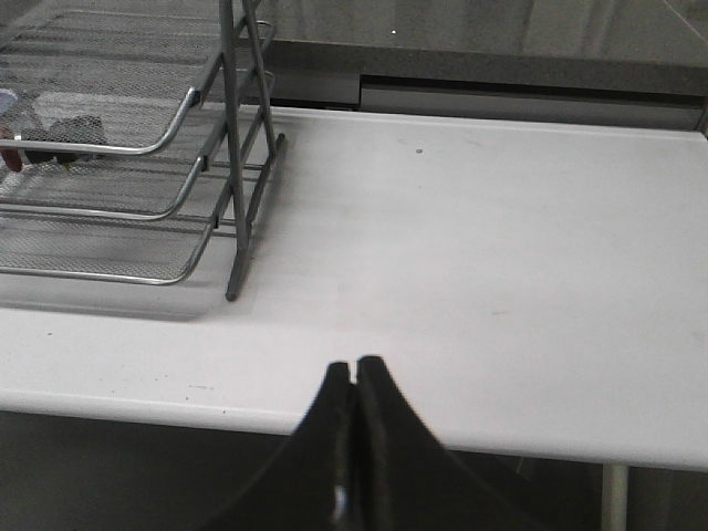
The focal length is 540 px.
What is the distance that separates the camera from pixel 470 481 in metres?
0.069

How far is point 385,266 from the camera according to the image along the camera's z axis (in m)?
0.536

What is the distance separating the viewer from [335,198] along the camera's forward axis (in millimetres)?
613

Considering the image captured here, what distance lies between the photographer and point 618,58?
68.2 centimetres

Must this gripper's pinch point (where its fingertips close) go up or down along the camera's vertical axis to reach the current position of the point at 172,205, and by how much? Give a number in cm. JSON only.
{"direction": "up", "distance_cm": 6.8}

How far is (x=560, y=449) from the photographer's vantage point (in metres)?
0.404

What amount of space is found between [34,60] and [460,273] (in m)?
0.443

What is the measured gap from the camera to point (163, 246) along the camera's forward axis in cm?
53.7

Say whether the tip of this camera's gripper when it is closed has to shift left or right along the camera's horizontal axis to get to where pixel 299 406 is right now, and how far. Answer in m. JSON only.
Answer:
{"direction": "left", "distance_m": 0.042}

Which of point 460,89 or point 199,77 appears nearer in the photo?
point 199,77

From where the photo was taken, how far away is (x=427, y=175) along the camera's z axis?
652mm

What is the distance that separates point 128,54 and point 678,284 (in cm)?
56.5

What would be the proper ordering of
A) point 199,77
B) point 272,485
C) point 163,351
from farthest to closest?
point 163,351 > point 199,77 > point 272,485

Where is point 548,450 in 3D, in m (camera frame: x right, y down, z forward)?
(0.146, 0.146, 0.405)

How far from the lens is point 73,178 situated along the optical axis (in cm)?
60.2

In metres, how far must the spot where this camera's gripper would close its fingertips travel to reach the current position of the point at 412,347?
0.353

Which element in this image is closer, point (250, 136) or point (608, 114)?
point (250, 136)

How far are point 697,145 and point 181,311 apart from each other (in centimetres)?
67.2

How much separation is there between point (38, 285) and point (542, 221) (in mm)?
508

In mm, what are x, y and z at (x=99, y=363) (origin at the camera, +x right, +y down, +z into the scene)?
(-202, 89, 442)

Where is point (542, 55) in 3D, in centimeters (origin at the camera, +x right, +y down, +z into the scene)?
(24.0, -24.6, 68.5)

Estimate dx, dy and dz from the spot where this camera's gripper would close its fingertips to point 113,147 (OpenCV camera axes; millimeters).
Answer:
(-169, -105, 267)

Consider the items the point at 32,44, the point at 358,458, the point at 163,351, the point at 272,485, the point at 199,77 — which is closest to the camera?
the point at 272,485

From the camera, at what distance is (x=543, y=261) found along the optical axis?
547 mm

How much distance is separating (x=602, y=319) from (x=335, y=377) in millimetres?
451

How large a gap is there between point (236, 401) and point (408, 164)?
36.8cm

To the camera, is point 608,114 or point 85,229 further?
point 608,114
